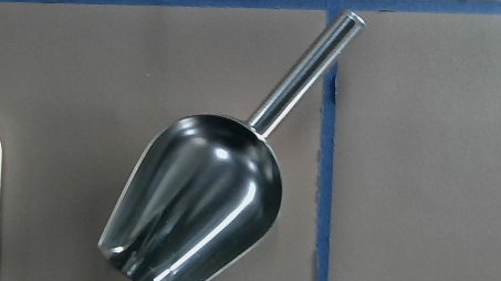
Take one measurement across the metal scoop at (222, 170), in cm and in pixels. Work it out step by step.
True size ≈ 23.4 cm
Edges: (129, 278), (357, 16)
Size in pixels = √((357 − 129)² + (278 − 16)²) = 347 px
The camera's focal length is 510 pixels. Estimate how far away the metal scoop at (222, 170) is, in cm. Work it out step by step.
Depth = focal length × true size / size in pixels = 510 × 23.4 / 347 = 34.4 cm
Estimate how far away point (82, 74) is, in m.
0.39
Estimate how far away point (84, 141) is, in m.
0.39
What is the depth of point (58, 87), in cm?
38.6
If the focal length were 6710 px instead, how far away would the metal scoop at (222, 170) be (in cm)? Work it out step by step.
Depth = focal length × true size / size in pixels = 6710 × 23.4 / 347 = 452.5 cm
